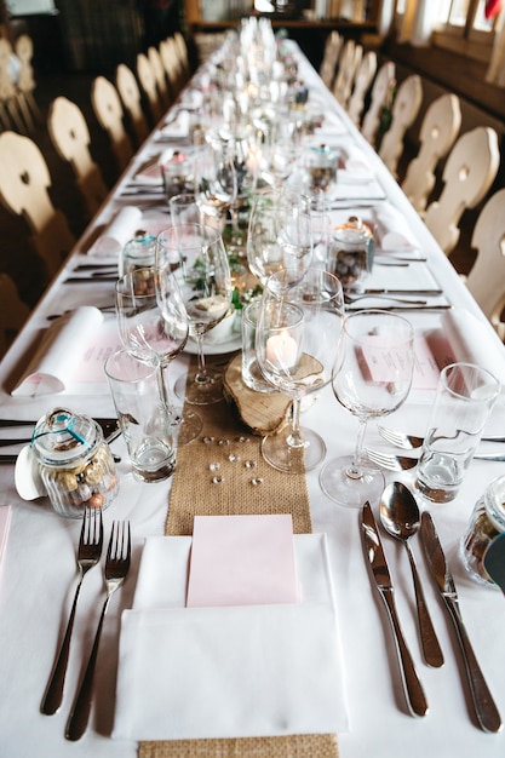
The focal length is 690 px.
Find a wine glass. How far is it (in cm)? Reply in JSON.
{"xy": [306, 356], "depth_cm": 72.6}
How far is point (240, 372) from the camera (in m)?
0.77
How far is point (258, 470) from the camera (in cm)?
69.5
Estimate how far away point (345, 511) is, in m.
0.66
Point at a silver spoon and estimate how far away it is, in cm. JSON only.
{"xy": [402, 530], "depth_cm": 62.6}
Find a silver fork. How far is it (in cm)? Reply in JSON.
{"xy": [112, 586], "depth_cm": 58.6}
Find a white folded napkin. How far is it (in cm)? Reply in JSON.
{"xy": [229, 655], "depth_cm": 52.4}
